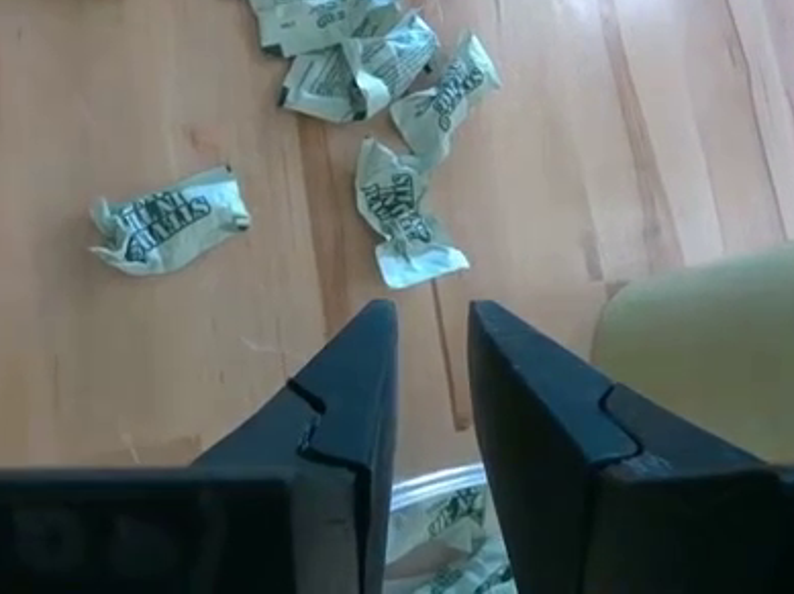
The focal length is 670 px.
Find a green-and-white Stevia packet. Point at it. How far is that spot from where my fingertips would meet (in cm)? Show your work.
Where the fingertips would meet: pixel (447, 336), depth: about 10.9 cm
Green-and-white Stevia packet: pixel (417, 256), depth: about 22.8 cm
Forward = object depth - fingertip depth = 22.8 - 10.9 = 11.9 cm
Right of the fingertips: about 0.1 cm
Down from the fingertips: about -0.7 cm
Straight-line distance = sqrt(forward^2 + right^2 + down^2) = sqrt(11.9^2 + 0.1^2 + (-0.7)^2) = 11.9 cm
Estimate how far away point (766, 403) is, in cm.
20.4
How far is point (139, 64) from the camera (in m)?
0.202
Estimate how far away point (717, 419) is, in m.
0.222
